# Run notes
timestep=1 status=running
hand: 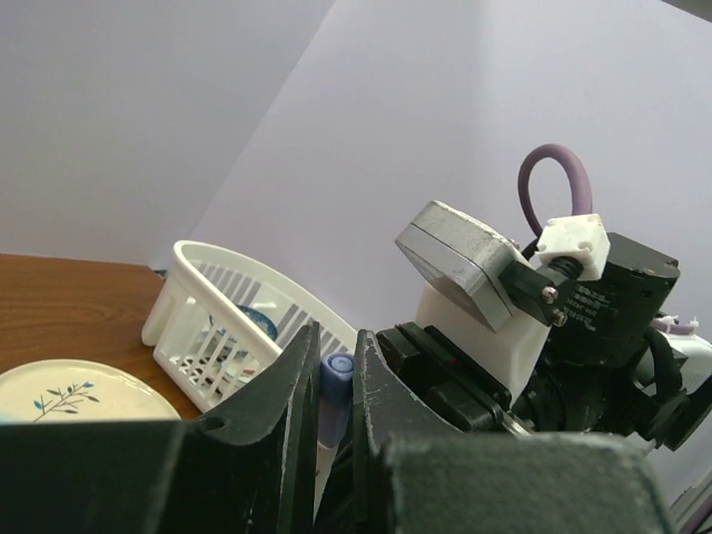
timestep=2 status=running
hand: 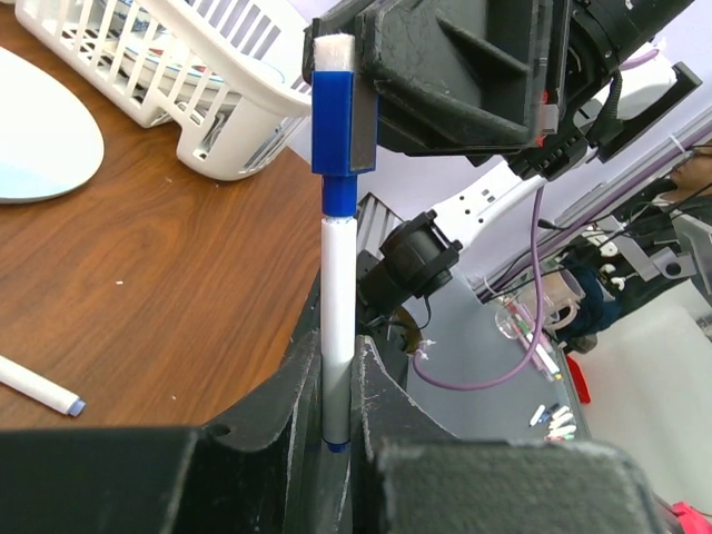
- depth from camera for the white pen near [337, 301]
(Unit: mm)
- Approx. 112 mm
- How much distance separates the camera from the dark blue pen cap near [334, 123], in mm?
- Approx. 95 mm
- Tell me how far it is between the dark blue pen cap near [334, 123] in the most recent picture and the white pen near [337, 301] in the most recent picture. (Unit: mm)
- Approx. 44 mm
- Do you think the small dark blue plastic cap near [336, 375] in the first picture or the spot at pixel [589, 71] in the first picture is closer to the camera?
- The small dark blue plastic cap near [336, 375] in the first picture
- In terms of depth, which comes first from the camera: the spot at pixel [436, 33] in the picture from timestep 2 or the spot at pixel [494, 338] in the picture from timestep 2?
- The spot at pixel [436, 33] in the picture from timestep 2
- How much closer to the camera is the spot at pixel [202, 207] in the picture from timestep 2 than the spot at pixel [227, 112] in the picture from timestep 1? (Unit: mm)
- 350 mm
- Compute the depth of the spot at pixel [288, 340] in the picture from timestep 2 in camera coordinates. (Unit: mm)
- Approx. 461 mm
